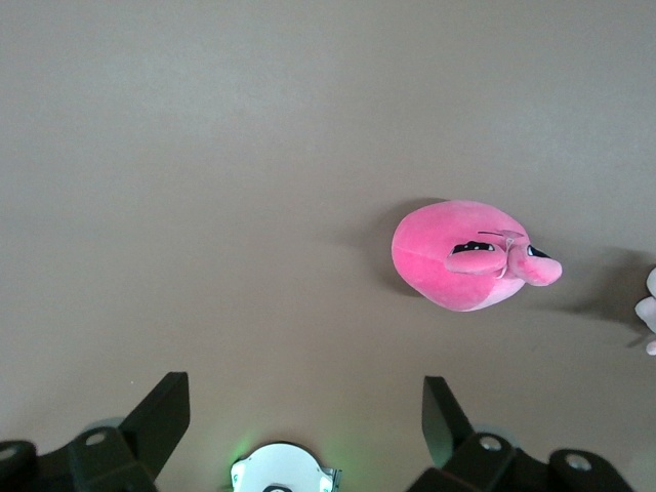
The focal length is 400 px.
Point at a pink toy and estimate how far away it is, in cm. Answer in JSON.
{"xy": [461, 251], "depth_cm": 43.3}
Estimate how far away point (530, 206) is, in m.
0.573
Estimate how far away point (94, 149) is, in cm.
58.1
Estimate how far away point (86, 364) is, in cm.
66.9
